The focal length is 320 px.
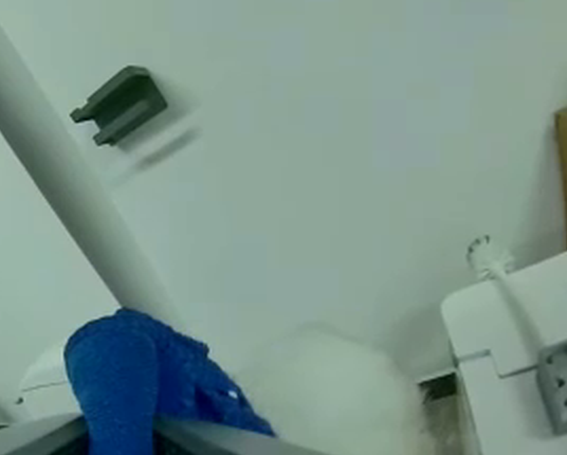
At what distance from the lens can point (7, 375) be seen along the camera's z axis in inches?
39.10

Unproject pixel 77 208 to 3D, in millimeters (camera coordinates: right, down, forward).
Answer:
(-525, -62, 715)

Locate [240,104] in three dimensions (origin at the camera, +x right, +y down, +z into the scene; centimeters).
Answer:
(-7.5, -25.0, 65.1)

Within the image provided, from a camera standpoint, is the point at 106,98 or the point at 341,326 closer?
the point at 106,98

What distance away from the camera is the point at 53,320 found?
0.860m

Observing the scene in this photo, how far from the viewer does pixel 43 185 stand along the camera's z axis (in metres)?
0.686

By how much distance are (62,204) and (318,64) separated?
69.9 centimetres

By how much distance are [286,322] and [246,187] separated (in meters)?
0.372

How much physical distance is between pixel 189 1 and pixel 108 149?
372mm

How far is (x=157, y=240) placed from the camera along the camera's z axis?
75.7 centimetres

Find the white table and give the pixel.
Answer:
[559, 305]

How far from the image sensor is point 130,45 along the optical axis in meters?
0.587

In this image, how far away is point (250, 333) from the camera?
86.6cm

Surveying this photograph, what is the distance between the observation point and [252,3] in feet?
1.901

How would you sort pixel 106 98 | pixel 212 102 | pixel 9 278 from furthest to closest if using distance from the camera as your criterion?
pixel 9 278 → pixel 212 102 → pixel 106 98

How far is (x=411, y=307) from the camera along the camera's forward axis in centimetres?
84.0

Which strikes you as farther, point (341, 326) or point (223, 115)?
point (341, 326)

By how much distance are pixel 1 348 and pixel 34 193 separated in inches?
33.38
